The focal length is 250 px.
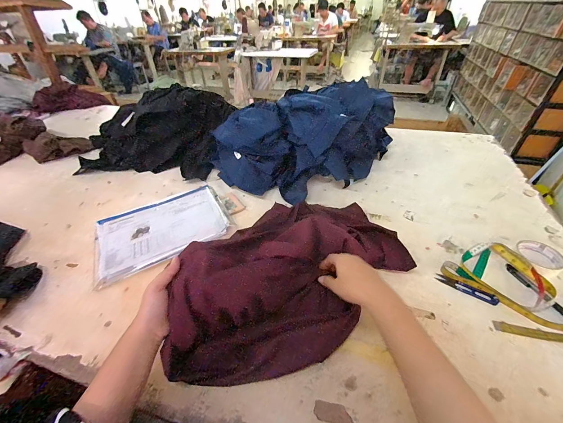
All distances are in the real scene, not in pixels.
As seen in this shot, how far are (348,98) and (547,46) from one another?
184.1 cm

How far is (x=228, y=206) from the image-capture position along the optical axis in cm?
73.1

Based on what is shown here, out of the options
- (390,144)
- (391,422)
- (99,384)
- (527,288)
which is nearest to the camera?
(99,384)

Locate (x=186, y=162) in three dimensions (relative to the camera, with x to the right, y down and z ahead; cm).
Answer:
(-34.7, -18.0, 91.9)

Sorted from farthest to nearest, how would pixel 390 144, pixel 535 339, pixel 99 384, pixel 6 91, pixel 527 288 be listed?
1. pixel 6 91
2. pixel 390 144
3. pixel 527 288
4. pixel 535 339
5. pixel 99 384

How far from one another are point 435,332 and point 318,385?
0.748 ft

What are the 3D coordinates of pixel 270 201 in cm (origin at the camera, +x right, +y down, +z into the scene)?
(-3.3, -3.1, 76.1)

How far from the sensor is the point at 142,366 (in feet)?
1.12

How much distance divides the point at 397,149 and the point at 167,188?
2.807ft

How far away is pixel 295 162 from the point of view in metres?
0.79

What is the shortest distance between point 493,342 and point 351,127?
62.0cm

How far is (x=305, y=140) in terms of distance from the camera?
32.05 inches

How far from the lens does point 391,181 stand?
812mm

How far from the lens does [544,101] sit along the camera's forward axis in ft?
5.21

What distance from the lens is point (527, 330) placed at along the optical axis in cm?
43.3

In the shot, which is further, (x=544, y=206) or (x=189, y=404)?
(x=544, y=206)

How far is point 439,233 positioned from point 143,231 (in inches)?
29.78

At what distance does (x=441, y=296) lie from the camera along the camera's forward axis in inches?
19.46

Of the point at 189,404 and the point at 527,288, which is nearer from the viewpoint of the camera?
the point at 189,404

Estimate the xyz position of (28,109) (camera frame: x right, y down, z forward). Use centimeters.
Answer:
(-151.2, -60.8, 150.4)

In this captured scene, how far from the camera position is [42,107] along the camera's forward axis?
1568 millimetres

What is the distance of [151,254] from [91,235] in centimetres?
21.6

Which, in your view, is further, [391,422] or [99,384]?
[391,422]
